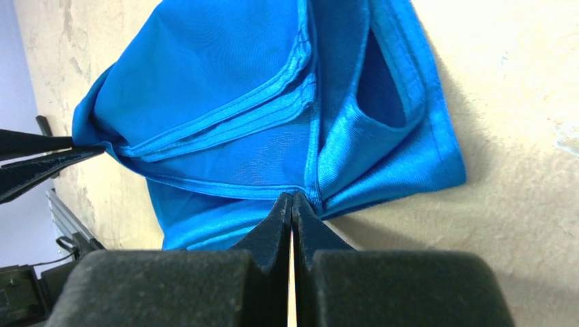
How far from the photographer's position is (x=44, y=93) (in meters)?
0.491

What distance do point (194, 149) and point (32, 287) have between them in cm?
40.1

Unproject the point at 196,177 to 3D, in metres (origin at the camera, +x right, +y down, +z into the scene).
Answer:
(-0.065, 0.006, 0.197)

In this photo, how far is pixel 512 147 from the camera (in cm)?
9.2

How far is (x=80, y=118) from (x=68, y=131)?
273mm

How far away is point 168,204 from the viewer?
22.5cm

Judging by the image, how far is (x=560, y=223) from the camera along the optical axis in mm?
89

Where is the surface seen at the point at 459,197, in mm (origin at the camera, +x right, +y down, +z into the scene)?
(59, 10, 106)

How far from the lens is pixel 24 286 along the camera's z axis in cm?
39.0

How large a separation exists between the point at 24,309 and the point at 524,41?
1.803 feet

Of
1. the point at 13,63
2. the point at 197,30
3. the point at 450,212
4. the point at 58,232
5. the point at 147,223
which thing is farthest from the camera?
the point at 58,232

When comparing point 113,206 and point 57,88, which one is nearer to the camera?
point 113,206

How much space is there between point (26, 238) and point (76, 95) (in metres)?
0.459

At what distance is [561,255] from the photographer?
0.295 ft

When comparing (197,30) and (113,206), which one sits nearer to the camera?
(197,30)

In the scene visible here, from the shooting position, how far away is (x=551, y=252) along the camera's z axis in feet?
0.300

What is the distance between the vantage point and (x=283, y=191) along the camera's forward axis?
15.4 cm
